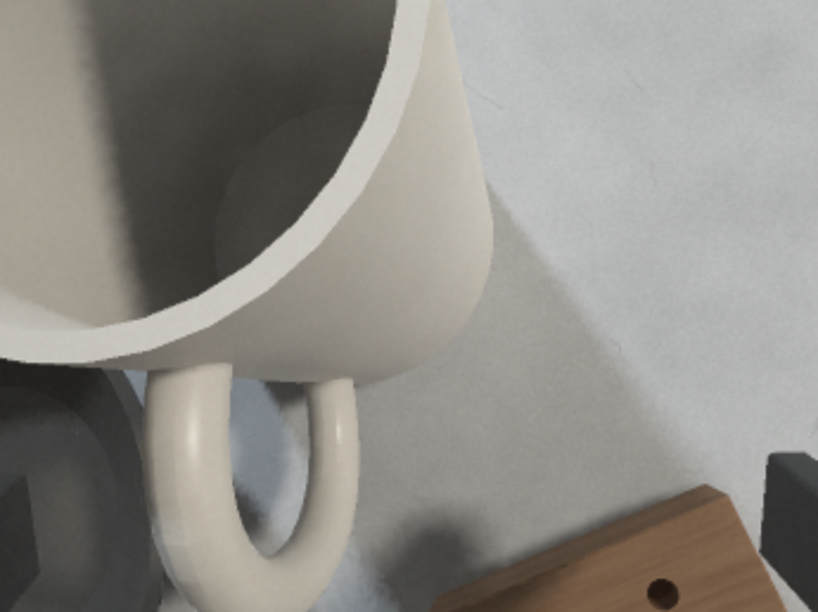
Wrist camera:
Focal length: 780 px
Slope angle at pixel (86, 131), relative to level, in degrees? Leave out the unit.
90
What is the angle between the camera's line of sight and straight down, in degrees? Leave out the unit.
11
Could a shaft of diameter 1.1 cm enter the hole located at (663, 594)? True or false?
false
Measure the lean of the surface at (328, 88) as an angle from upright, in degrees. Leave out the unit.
0
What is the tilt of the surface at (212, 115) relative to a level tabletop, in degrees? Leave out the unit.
90
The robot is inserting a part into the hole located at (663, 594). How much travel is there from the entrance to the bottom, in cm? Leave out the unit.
0.9
